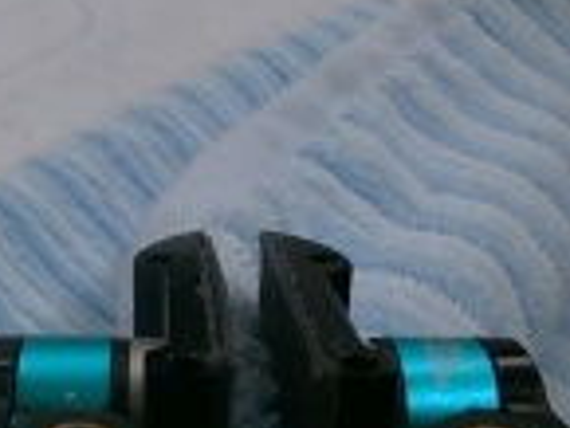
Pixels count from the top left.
Distance from camera to the spot at pixel column 64, row 76 minus distance to the spot at pixel column 285, row 276: what is it (m)? About 0.167 m
In this picture, how far from the camera is the spot at pixel column 265, row 17 (m)? About 0.336 m
What is the distance between the camera and the spot at pixel column 5, row 382 (m)? About 0.078 m
I want to know how far the spot at pixel column 135, row 151 is from the camera. Use m. About 0.228 m
